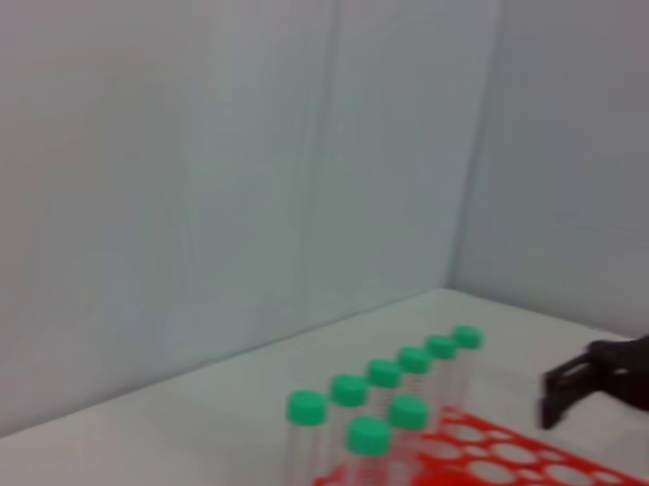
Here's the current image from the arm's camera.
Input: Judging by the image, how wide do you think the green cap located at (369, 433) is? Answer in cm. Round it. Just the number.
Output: 2
